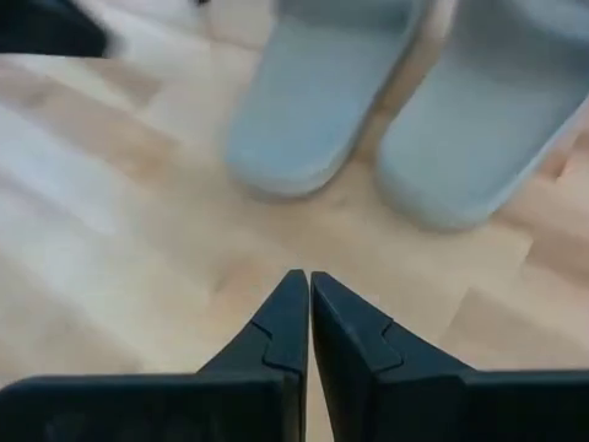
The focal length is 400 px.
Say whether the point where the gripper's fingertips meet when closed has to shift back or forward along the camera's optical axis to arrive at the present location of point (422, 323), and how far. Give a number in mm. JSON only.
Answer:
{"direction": "forward", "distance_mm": 108}

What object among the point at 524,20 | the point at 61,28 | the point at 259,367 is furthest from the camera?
the point at 524,20

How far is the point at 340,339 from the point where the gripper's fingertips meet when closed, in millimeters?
33

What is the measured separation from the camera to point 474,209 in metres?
0.23

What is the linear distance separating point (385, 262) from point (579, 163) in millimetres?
133

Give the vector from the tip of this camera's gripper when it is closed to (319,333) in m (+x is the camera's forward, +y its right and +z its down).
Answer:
(-0.019, -0.001, 0.006)

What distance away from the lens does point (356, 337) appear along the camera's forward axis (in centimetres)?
7.0

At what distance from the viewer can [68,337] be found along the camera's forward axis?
238 mm

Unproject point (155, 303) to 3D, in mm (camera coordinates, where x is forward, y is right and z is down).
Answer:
(240, -85, 51)

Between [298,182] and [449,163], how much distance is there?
90 mm

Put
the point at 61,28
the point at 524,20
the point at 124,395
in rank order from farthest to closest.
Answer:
the point at 524,20 → the point at 61,28 → the point at 124,395

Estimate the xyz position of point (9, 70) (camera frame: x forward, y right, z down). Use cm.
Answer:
(35.0, -25.9, -13.6)

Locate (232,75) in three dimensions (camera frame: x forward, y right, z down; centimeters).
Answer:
(31.2, -4.9, -11.4)

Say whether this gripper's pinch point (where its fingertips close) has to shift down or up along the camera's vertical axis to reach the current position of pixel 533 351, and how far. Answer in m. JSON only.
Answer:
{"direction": "down", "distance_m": 0.048}

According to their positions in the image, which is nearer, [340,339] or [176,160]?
[340,339]

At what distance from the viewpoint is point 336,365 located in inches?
3.15

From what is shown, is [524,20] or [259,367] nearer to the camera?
[259,367]

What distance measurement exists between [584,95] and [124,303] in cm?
30.4

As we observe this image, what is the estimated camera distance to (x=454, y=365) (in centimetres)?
6.3

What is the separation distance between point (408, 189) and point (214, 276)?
0.418 ft

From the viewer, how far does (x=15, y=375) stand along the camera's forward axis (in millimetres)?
231

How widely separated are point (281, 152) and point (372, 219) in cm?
7.1

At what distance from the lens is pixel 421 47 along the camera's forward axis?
11.81 inches

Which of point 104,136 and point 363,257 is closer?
point 363,257

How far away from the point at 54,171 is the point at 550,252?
33.5 centimetres

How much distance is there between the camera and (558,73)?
246 mm

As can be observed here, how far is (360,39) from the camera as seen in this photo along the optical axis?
28.2cm
